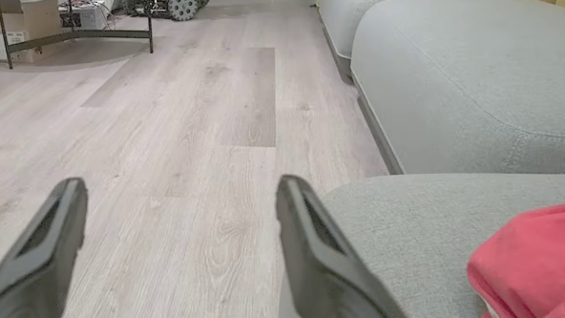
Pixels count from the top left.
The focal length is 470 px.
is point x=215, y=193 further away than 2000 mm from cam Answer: no
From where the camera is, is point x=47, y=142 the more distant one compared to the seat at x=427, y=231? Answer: yes
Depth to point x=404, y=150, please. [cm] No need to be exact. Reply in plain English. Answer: From where the picture was taken, point x=404, y=150 is about 108 cm away.
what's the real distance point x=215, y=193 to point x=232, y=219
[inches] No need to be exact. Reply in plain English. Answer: Point x=215, y=193 and point x=232, y=219 sit about 5 in from each other.
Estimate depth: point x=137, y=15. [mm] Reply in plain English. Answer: Seen from the camera, point x=137, y=15 lies at a depth of 3202 mm.
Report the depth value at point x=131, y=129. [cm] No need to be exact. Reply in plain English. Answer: The range from the camera to point x=131, y=129 is 148 cm.
